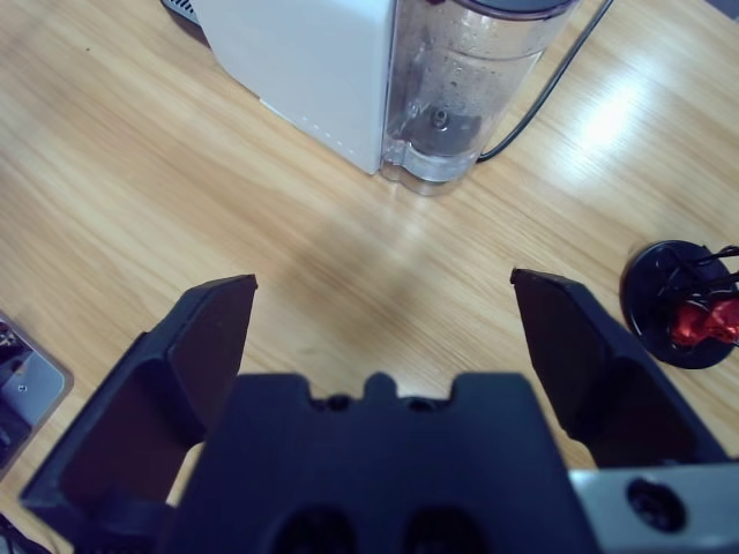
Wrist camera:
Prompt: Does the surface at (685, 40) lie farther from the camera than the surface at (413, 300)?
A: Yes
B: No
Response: A

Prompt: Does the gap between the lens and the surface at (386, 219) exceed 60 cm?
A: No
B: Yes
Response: A

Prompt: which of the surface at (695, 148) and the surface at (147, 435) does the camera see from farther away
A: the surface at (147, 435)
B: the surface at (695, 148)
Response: B

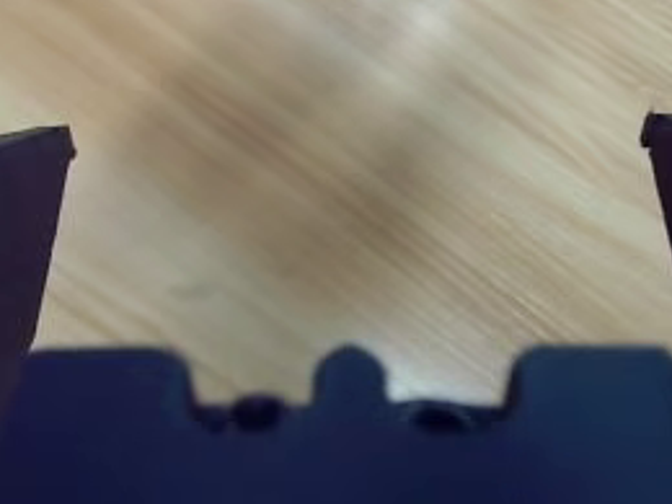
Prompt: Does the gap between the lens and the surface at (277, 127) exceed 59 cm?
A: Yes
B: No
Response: B

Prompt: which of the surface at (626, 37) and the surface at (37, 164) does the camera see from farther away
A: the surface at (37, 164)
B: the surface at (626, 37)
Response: B

